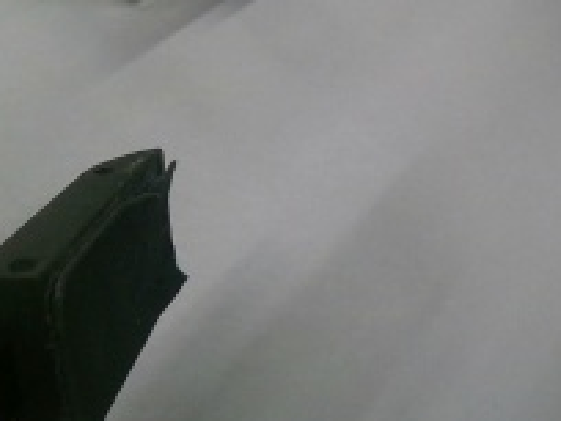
Between pixel (17, 210) and pixel (419, 64), the one that lies farther from the camera is pixel (419, 64).
Pixel (433, 246) is at a depth of 15cm.
Along the camera's viewing axis, pixel (210, 315) is 13cm out.
From the lens, pixel (405, 213) is about 15cm away.
Relative to the camera, pixel (507, 94) sits at a depth of 17cm.
From the lens, pixel (270, 48) is about 17cm away.
The estimated distance from pixel (507, 94) to pixel (433, 246) is 6cm.
